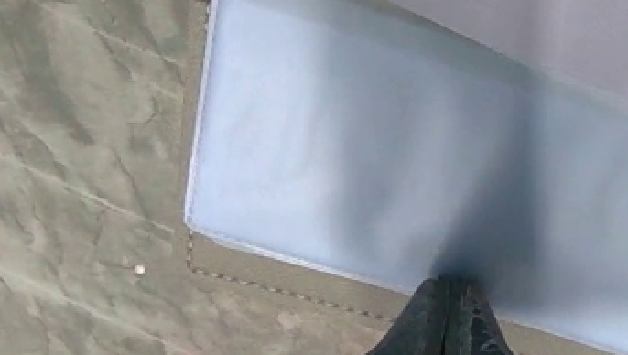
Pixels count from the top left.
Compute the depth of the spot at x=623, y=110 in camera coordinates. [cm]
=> approximately 12 cm
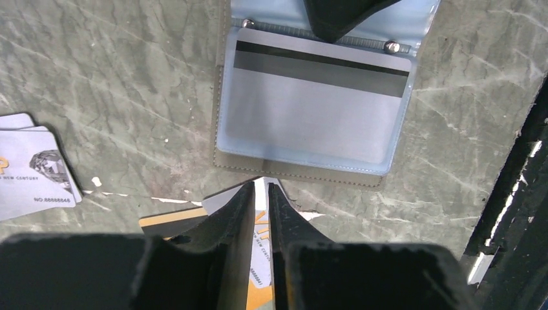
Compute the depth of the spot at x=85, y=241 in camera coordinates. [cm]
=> approximately 3 cm
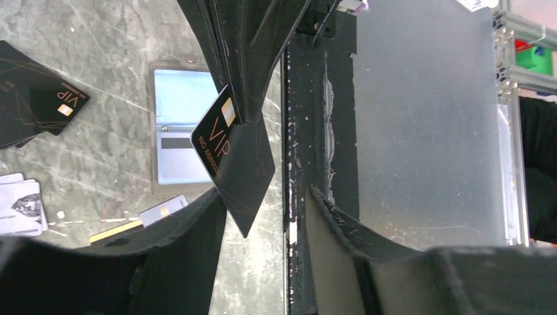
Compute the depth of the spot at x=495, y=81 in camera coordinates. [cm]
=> approximately 61 cm
